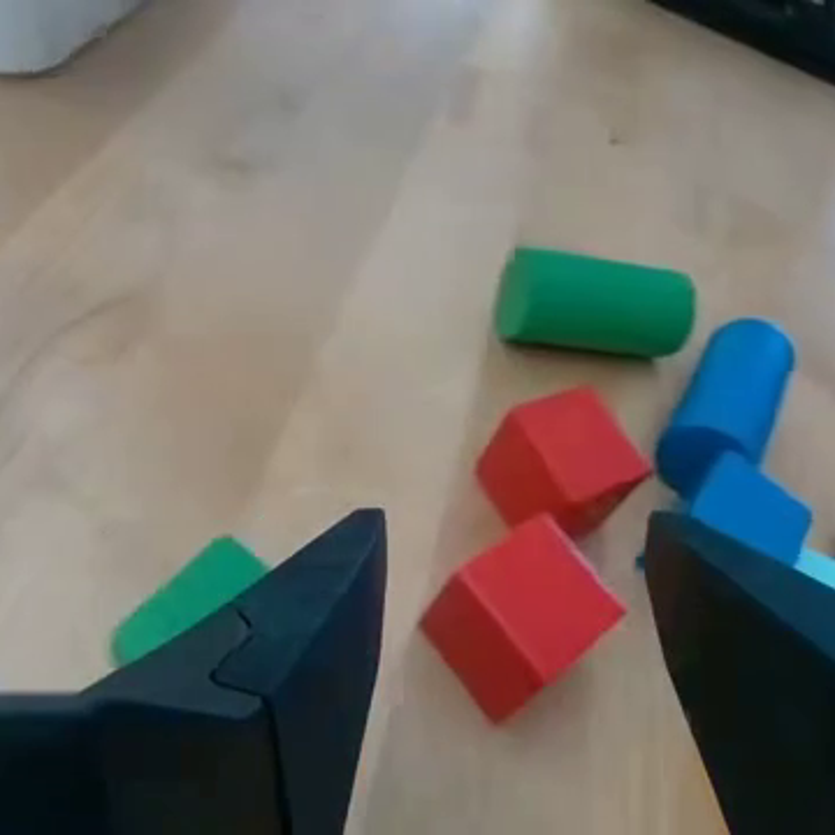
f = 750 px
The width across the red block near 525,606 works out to 1.5 in.
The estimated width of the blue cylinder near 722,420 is 1.1 in.
